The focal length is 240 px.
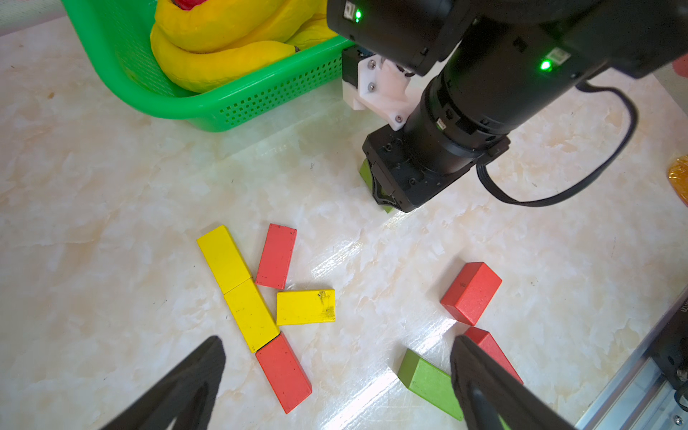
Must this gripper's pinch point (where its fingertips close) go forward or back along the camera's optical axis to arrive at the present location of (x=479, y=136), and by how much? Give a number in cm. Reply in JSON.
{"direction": "forward", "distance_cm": 3.7}

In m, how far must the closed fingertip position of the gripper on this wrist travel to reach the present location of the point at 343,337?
0.181

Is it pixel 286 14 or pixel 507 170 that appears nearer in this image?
pixel 286 14

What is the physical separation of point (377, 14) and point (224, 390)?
0.305 meters

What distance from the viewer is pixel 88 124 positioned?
0.885 feet

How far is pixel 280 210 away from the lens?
27.8cm

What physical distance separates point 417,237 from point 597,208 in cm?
27.7

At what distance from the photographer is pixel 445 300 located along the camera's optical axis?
27.4 cm

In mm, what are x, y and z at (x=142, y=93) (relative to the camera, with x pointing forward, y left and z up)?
(187, 153, 86)

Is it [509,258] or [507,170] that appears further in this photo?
[507,170]

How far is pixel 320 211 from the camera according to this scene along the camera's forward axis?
28.4cm

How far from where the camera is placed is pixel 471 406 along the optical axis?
8.3 cm

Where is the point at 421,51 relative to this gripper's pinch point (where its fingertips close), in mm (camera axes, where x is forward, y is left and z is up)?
(14, -38, 119)

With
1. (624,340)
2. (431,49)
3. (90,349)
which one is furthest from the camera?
(624,340)

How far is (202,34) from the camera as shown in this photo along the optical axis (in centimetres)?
23.1

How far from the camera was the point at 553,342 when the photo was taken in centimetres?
29.1

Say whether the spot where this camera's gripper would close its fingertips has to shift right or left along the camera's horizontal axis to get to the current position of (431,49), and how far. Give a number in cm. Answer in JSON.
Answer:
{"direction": "right", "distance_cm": 4.1}

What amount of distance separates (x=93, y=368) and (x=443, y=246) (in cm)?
37.8

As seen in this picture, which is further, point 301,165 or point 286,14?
point 301,165

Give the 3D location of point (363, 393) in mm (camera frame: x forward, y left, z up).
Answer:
(250, -26, -178)

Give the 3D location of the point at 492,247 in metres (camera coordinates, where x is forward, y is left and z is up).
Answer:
(0.305, -0.195, -0.044)

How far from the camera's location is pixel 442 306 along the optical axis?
0.923 ft

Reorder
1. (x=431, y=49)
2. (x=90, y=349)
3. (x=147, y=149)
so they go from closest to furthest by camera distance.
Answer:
(x=431, y=49)
(x=90, y=349)
(x=147, y=149)

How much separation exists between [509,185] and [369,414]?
1.033ft

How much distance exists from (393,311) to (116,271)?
0.293 metres

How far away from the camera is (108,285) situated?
0.240m

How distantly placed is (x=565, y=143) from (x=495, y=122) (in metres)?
0.355
